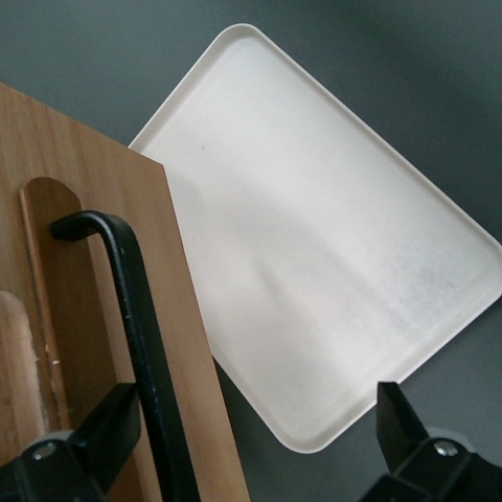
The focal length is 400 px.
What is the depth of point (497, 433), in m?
0.335
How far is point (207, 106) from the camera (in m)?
0.444
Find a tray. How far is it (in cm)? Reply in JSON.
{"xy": [338, 269], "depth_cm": 38.6}
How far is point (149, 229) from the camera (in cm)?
23.8
